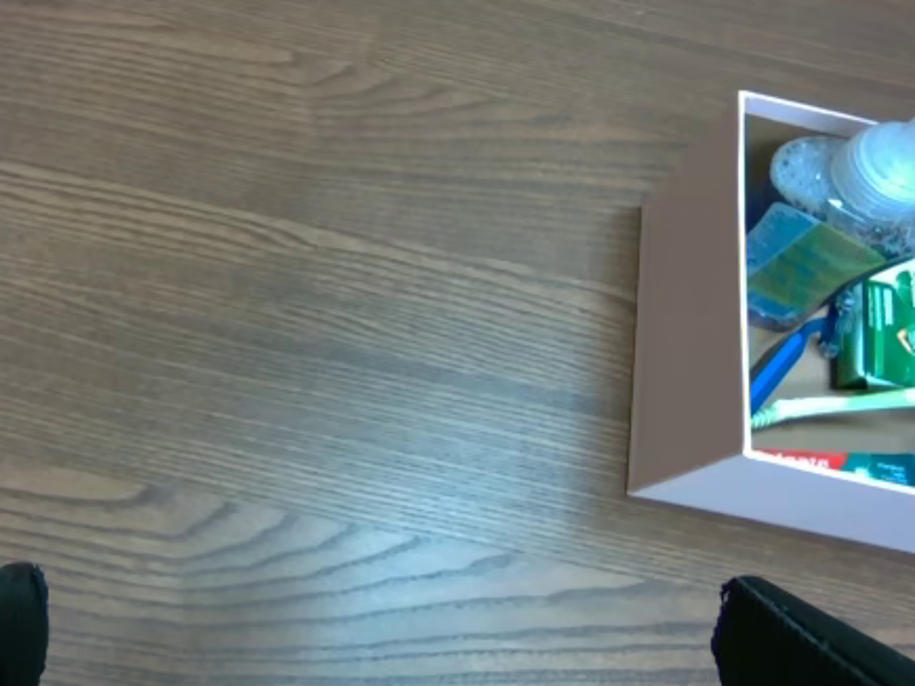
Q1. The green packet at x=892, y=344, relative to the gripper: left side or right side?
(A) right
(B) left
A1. (A)

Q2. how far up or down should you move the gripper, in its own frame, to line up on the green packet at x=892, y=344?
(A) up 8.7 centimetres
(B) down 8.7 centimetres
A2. (B)

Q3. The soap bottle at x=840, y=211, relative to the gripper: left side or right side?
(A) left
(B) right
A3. (B)

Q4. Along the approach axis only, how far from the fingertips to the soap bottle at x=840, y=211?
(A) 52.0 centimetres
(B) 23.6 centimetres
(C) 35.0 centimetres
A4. (B)

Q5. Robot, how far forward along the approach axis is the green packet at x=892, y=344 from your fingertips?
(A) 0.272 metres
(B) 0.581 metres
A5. (A)

